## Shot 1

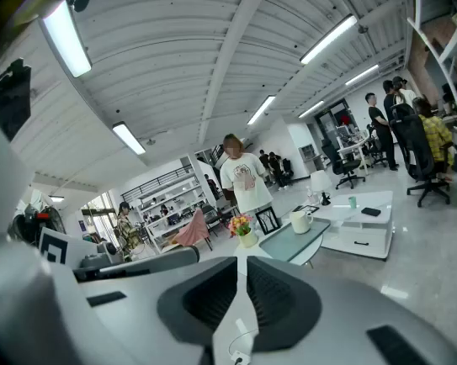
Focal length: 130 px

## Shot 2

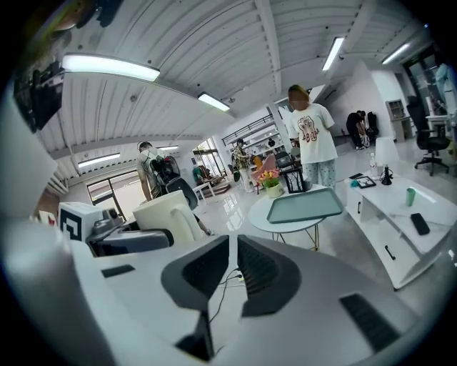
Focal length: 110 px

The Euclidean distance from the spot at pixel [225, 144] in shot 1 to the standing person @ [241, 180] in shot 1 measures 1.5 feet.
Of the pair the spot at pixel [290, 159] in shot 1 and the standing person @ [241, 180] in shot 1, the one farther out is the spot at pixel [290, 159] in shot 1.
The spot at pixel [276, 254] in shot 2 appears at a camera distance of 0.2 feet.
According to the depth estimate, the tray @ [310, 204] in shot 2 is 1.5 feet from the camera.
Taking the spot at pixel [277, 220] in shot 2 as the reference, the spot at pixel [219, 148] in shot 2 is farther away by 13.4 feet.
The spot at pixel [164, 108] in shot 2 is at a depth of 6.6 feet.
